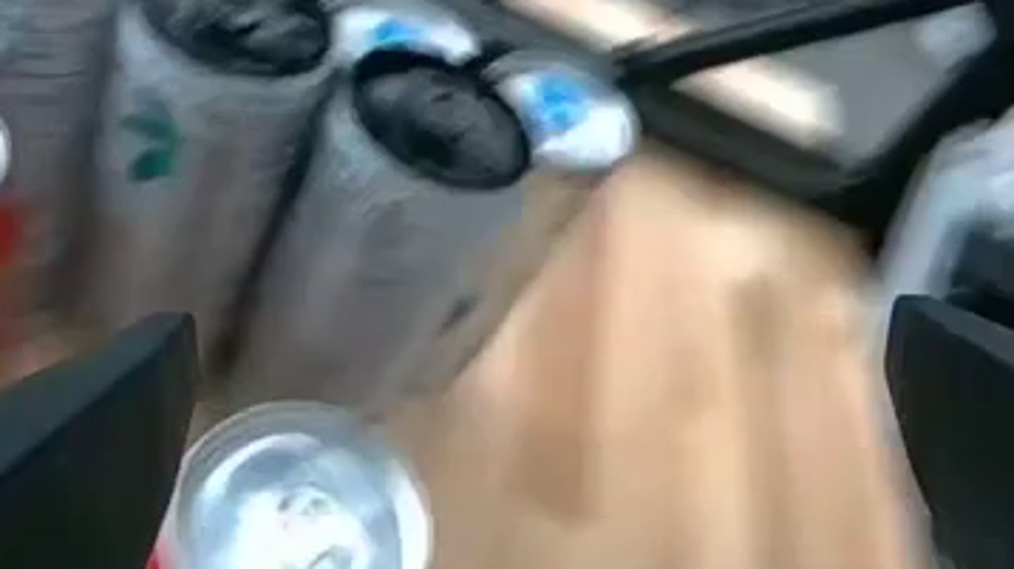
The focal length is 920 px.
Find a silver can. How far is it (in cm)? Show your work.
Pixel: (403, 213)
Endpoints: (293, 212), (477, 288)
Span in pixels = √((477 - 293)² + (288 - 212)²) = 199 px
Real span ≈ 5.4 cm
Depth = focal length · real span / span in pixels = 920 · 5.4 / 199 = 25.0 cm
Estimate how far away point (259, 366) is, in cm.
29.2
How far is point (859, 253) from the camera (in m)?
0.65
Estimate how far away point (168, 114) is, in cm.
23.1
